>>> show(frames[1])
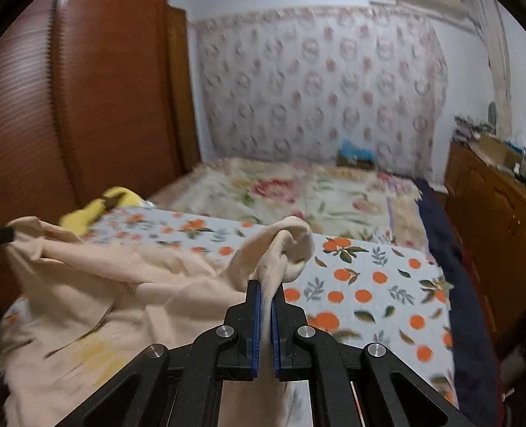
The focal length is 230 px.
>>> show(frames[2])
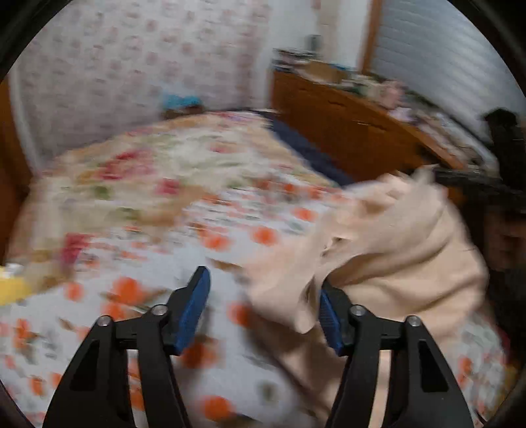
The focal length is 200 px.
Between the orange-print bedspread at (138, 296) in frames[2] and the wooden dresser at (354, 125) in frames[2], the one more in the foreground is the orange-print bedspread.
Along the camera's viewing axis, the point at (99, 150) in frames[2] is 75.6 cm out.
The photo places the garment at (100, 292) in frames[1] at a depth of 18.8 cm.
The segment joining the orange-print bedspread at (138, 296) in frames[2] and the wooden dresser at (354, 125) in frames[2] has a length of 142.1 cm.
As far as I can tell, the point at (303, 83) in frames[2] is 135.7 cm from the camera.
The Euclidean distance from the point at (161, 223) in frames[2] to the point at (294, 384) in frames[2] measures 49.7 cm.
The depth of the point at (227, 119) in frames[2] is 101.9 cm.
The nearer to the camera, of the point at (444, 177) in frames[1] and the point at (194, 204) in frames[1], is the point at (194, 204) in frames[1].
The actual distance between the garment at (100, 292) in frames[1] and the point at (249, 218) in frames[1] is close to 74.3 cm.
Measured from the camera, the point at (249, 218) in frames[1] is 91.9 cm away.
